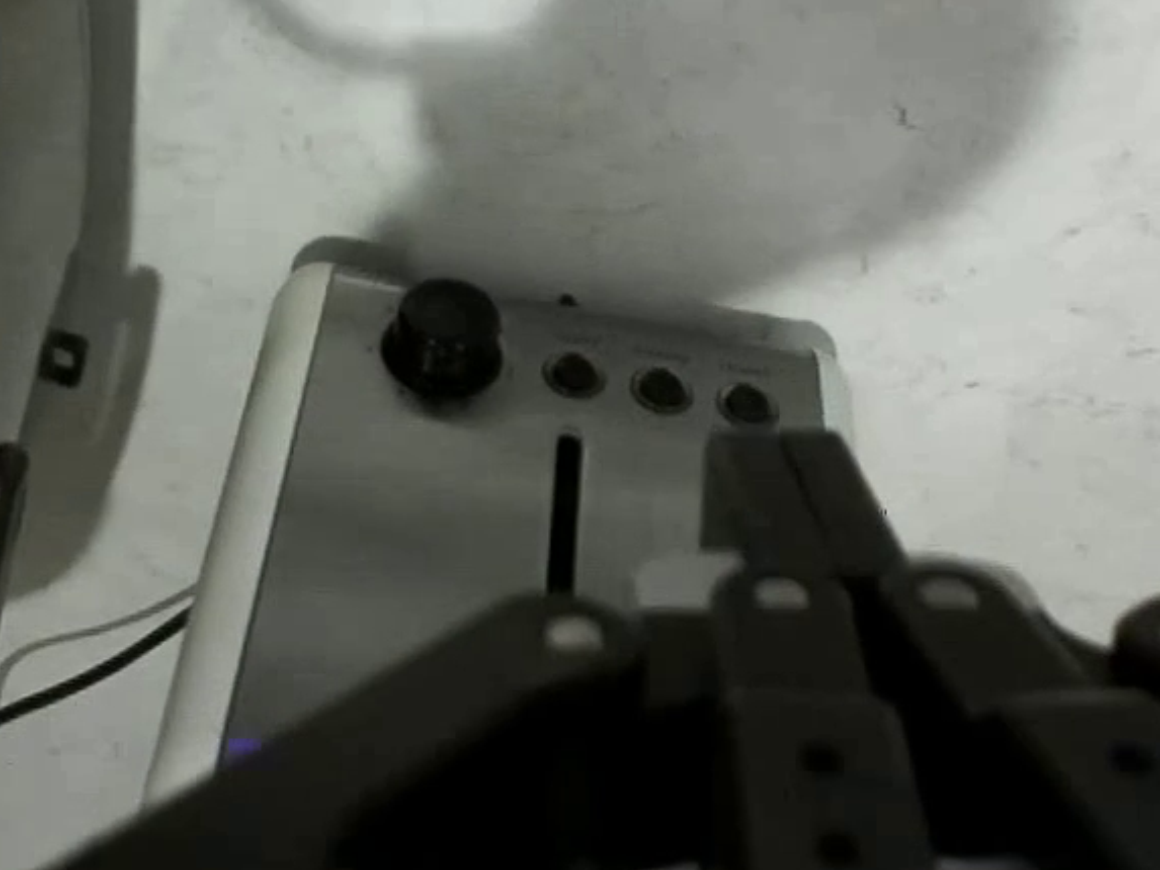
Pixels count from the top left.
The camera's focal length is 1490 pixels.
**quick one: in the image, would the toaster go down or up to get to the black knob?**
up

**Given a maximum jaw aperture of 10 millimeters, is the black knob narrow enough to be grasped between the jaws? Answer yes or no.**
no

